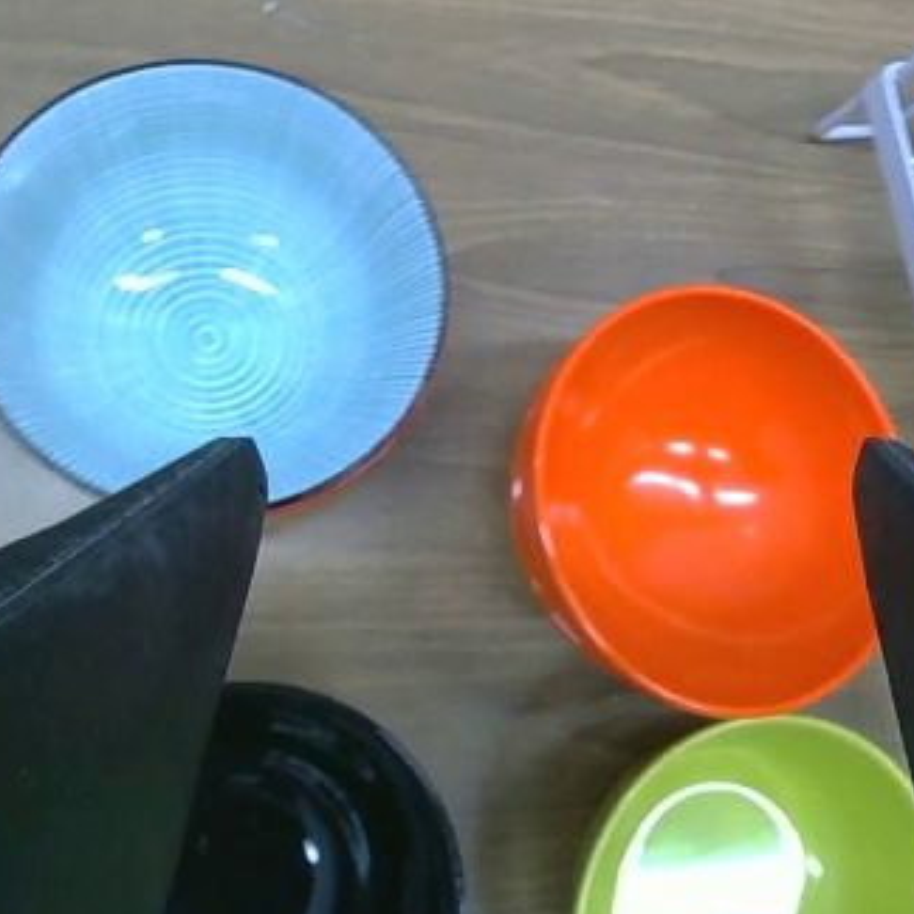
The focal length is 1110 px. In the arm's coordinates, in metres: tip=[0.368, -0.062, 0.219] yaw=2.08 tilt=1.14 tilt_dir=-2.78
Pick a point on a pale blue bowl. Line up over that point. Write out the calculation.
Pale blue bowl: pixel (201, 280)
Spot straight below the gripper: (381, 542)
Error right in the picture ≈ -0.055 m
Error up in the picture ≈ 0.067 m
Picture right, in the arm's axes = (cos(yaw), sin(yaw)) = (cos(2.08), sin(2.08)) = (-0.487, 0.873)
Picture up, in the arm's axes = (-sin(yaw), cos(yaw)) = (-0.873, -0.487)
Move = error right × picture right + error up × picture up = -0.055 × (-0.487, 0.873) + 0.067 × (-0.873, -0.487) = (-0.032, -0.081) m
Goal = tip + move = (0.368, -0.062) + (-0.032, -0.081) = (0.336, -0.143) m
Length of the move = √((-0.032)² + (-0.081)²) = 0.087 m
Lined up already (within 0.02 m)? 0.087 ≥ 0.02, so no
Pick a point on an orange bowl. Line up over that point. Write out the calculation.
Orange bowl: pixel (698, 497)
Spot straight below the gripper: (381, 542)
Error right in the picture ≈ 0.085 m
Error up in the picture ≈ 0.012 m
Picture right, in the arm's axes = (cos(yaw), sin(yaw)) = (cos(2.08), sin(2.08)) = (-0.487, 0.873)
Picture up, in the arm's axes = (-sin(yaw), cos(yaw)) = (-0.873, -0.487)
Move = error right × picture right + error up × picture up = 0.085 × (-0.487, 0.873) + 0.012 × (-0.873, -0.487) = (-0.052, 0.068) m
Goal = tip + move = (0.368, -0.062) + (-0.052, 0.068) = (0.316, 0.006) m
Length of the move = √((-0.052)² + 0.068²) = 0.086 m
Lined up already (within 0.02 m)? 0.086 ≥ 0.02, so no
